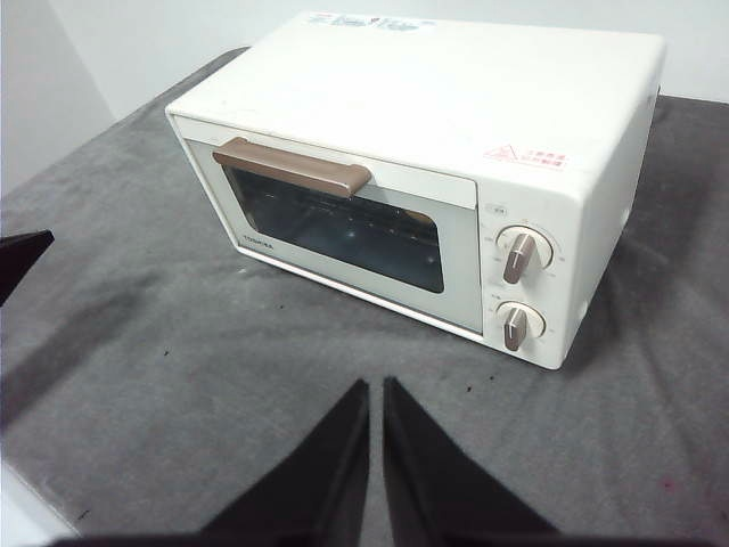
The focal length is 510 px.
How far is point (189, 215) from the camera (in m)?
0.682
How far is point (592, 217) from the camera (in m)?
0.313
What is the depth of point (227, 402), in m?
0.470
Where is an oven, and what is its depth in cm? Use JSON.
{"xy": [433, 160], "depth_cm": 32.8}
